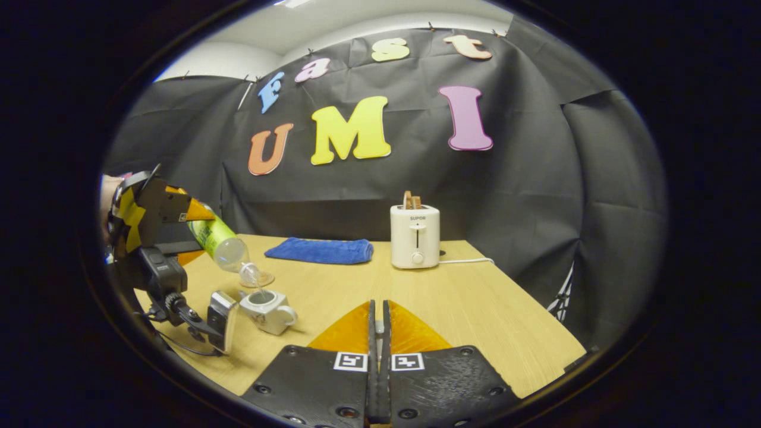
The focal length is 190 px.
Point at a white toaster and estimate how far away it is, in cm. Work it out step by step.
Location: (416, 223)
Edge pixels: (390, 236), (439, 236)
Span in pixels = 439 - 390 = 49 px
Physical span ≈ 12.1 cm
Depth = focal length × physical span / span in pixels = 190 × 12.1 / 49 = 46.9 cm
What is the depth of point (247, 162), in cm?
85.5
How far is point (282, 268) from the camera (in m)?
0.450
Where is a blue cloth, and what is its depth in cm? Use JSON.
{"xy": [318, 251], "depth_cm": 57.1}
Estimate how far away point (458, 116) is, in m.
0.527
